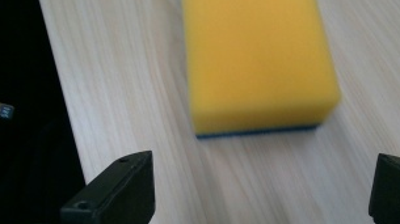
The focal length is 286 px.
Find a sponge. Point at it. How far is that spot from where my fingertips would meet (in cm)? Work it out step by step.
Where the fingertips would meet: pixel (256, 162), depth ≈ 11.2 cm
Sponge: pixel (256, 57), depth ≈ 13.4 cm
Ahead = object depth - fingertip depth = 13.4 - 11.2 = 2.2 cm
Right of the fingertips ≈ 0.2 cm
Down from the fingertips ≈ -4.8 cm
Straight-line distance = √(ahead² + right² + down²) = √(2.2² + 0.2² + (-4.8)²) = 5.3 cm
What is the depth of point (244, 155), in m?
0.154
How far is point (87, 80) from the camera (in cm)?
16.4
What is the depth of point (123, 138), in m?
0.154
